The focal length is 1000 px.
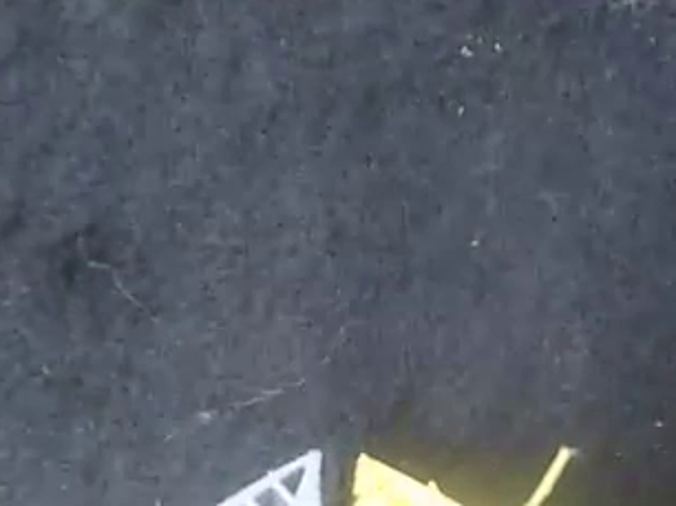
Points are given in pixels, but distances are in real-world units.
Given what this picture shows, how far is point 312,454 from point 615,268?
50 mm

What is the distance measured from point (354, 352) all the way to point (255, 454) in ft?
0.065

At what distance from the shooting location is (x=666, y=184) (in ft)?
0.463

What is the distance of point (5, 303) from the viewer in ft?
0.481

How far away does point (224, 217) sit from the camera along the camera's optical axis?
0.479 feet

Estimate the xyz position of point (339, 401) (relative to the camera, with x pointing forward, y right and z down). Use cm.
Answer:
(14.1, 0.0, 2.1)

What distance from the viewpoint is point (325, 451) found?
140mm

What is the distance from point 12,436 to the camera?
14.4cm

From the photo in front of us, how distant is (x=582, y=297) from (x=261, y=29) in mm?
60

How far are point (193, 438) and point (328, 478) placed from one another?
20 millimetres

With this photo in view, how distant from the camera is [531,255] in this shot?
14.1 centimetres

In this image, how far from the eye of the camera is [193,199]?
147 mm

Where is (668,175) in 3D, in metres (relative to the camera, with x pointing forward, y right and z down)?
(0.141, 0.047, -0.011)

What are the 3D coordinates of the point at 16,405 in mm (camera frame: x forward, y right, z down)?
(145, -44, 21)

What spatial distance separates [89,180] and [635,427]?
8.5cm

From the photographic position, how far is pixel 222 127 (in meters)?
0.148

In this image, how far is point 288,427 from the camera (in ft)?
0.462
